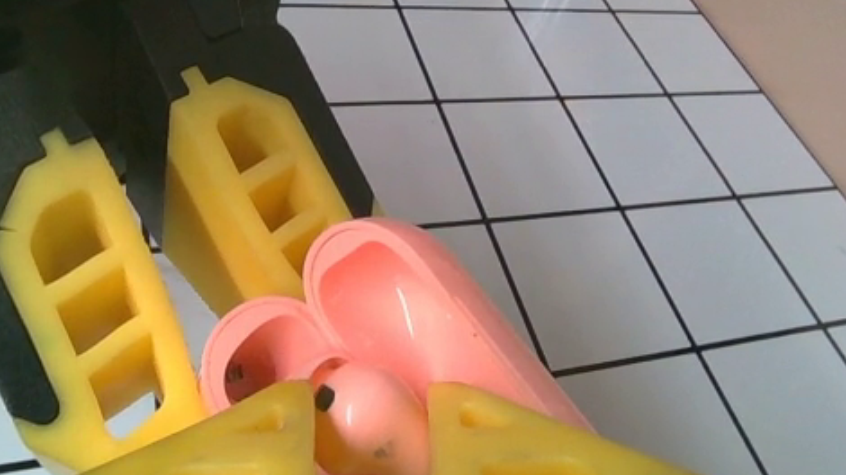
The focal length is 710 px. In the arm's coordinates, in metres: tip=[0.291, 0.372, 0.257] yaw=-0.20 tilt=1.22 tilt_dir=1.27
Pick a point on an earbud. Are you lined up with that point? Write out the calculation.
Earbud: at (369, 418)
Going straight down, the gripper lands at: (371, 422)
Offset right in the picture ≈ -0.002 m
Offset up in the picture ≈ -0.004 m
Picture right, in the arm's axes = (cos(yaw), sin(yaw)) = (cos(-0.20), sin(-0.20)) = (0.980, -0.199)
Picture up, in the arm's axes = (-sin(yaw), cos(yaw)) = (0.199, 0.980)
Move = offset right × picture right + offset up × picture up = -0.002 × (0.980, -0.199) + (-0.004) × (0.199, 0.980) = (-0.003, -0.004) m
Target = tip + move = (0.291, 0.372) + (-0.003, -0.004) = (0.288, 0.368) m
Length of the move = √((-0.003)² + (-0.004)²) = 0.005 m
Lined up (within 0.02 m)? 0.005 < 0.02, so yes
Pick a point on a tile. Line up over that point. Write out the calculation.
Tile: at (830, 454)
Going straight down, the gripper lands at: (371, 422)
Offset right in the picture ≈ 0.325 m
Offset up in the picture ≈ 0.103 m (measured in the arm's xy plane; from this camera angle, the point appears below the landing spot)
Picture right, in the arm's axes = (cos(yaw), sin(yaw)) = (cos(-0.20), sin(-0.20)) = (0.980, -0.199)
Picture up, in the arm's axes = (-sin(yaw), cos(yaw)) = (0.199, 0.980)
Move = offset right × picture right + offset up × picture up = 0.325 × (0.980, -0.199) + 0.103 × (0.199, 0.980) = (0.339, 0.036) m
Target = tip + move = (0.291, 0.372) + (0.339, 0.036) = (0.630, 0.408) m
Length of the move = √(0.339² + 0.036²) = 0.341 m
Lined up already (within 0.02 m)? 0.341 ≥ 0.02, so no
